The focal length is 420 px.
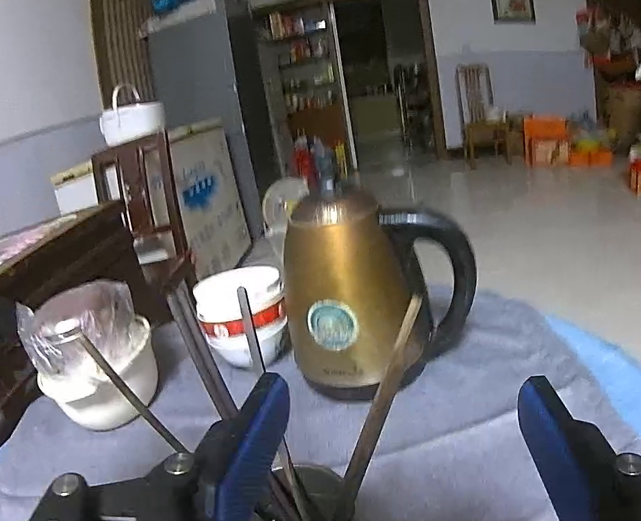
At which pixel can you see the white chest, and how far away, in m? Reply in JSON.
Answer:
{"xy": [211, 196], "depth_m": 2.294}

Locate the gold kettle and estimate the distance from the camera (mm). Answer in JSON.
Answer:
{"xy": [348, 291], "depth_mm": 405}

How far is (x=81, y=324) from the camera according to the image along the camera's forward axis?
0.432m

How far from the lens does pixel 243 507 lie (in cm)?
7.8

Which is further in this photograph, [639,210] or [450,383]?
[639,210]

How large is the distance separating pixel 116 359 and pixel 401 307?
13.36 inches

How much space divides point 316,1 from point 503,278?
12.107 feet

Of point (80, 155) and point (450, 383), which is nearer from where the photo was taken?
point (450, 383)

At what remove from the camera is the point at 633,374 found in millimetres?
350

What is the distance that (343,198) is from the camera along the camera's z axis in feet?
1.341

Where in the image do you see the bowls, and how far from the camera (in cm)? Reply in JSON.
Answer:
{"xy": [222, 304], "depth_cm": 49.6}

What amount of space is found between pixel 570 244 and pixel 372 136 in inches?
129.31

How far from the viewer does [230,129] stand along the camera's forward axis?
2752 mm

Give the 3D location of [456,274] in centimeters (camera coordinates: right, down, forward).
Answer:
(14.0, 1.5, 42.0)

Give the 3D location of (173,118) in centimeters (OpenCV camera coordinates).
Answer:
(-108.1, -99.9, 277.1)

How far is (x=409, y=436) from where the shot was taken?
0.380m

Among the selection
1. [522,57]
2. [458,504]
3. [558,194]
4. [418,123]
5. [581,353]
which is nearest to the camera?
[458,504]

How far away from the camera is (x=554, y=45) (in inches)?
144.52

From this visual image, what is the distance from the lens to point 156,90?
272.0cm

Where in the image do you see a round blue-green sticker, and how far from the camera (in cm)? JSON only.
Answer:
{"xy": [332, 324], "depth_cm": 41.1}

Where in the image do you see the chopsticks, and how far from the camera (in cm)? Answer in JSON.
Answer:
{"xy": [379, 401], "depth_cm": 21.5}

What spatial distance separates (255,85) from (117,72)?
109.2 centimetres
